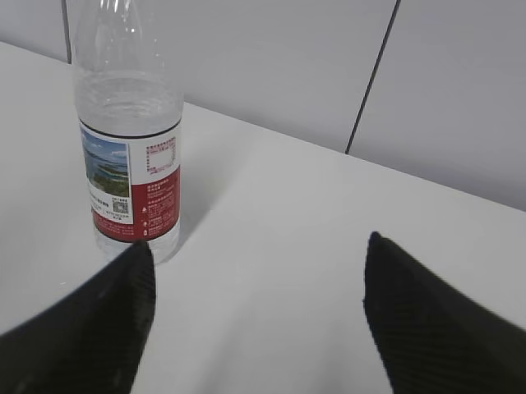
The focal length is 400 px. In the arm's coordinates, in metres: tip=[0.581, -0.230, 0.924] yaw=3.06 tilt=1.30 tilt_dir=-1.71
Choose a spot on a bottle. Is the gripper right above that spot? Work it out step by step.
Bottle: pixel (128, 139)
Where the gripper would land: below the picture
Gap right in the picture ≈ -0.067 m
Gap up in the picture ≈ 0.125 m
Picture right, in the arm's axes = (cos(yaw), sin(yaw)) = (cos(3.06), sin(3.06)) = (-0.997, 0.082)
Picture up, in the arm's axes = (-sin(yaw), cos(yaw)) = (-0.082, -0.997)
Move = gap right × picture right + gap up × picture up = -0.067 × (-0.997, 0.082) + 0.125 × (-0.082, -0.997) = (0.057, -0.130) m
Goal = tip + move = (0.581, -0.230) + (0.057, -0.130) = (0.638, -0.360) m
Distance to move = √(0.057² + (-0.130)²) = 0.142 m
Lined up (within 0.02 m)? 0.142 ≥ 0.02, so no
